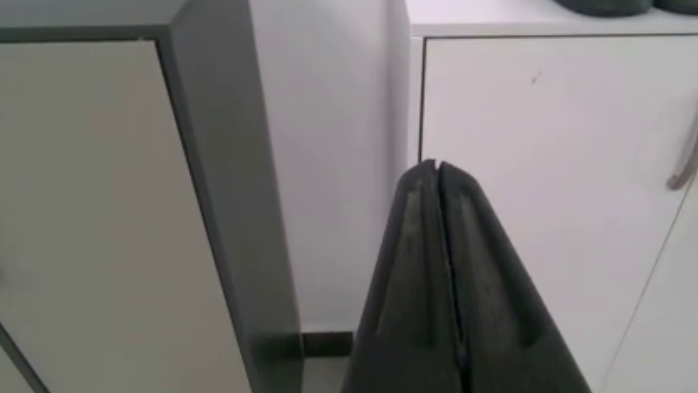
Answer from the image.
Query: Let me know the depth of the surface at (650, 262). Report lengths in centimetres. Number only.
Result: 51.9
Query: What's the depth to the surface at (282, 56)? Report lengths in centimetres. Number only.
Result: 69.0
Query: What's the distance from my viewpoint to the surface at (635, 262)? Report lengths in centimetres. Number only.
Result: 51.7
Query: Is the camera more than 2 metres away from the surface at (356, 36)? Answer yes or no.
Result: No
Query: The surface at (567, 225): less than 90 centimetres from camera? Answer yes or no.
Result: Yes
